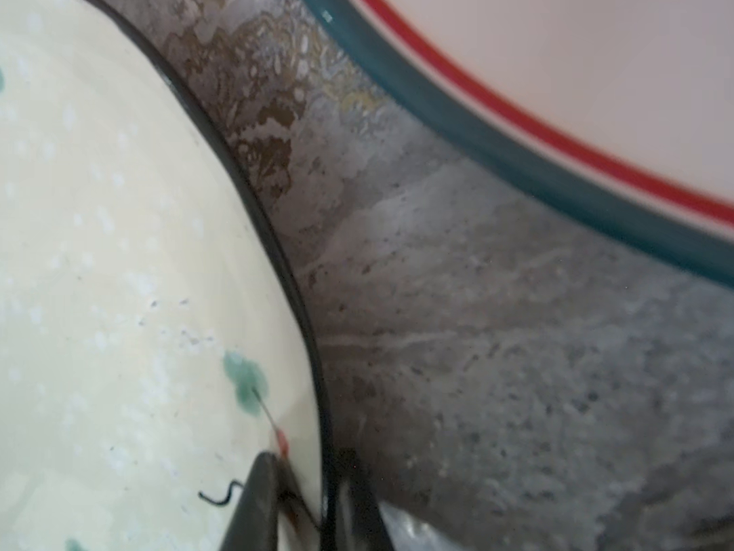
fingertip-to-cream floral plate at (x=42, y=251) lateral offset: left: 7.5 centimeters
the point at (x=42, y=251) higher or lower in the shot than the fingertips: higher
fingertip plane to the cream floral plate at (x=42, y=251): 4.7 centimeters
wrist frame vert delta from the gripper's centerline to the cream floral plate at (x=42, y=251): up: 2.3 centimeters
